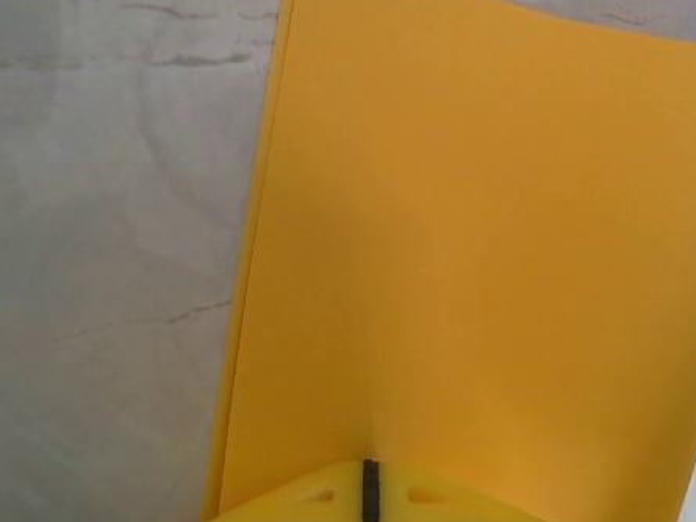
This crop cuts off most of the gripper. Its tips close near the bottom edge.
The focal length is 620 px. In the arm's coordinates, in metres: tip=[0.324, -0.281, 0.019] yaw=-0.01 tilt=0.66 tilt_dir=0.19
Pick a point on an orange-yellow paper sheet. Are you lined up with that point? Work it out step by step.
Orange-yellow paper sheet: pixel (512, 203)
Where the gripper would land if lowered straight down: (362, 488)
Error right in the picture ≈ 0.028 m
Error up in the picture ≈ 0.042 m
Picture right, in the arm's axes = (cos(yaw), sin(yaw)) = (cos(-0.01), sin(-0.01)) = (1.000, -0.010)
Picture up, in the arm's axes = (-sin(yaw), cos(yaw)) = (0.010, 1.000)
Move = error right × picture right + error up × picture up = 0.028 × (1.000, -0.010) + 0.042 × (0.010, 1.000) = (0.028, 0.042) m
Target = tip + move = (0.324, -0.281) + (0.028, 0.042) = (0.352, -0.239) m
Length of the move = √(0.028² + 0.042²) = 0.050 m
Lined up (within 0.02 m)? 0.050 ≥ 0.02, so no
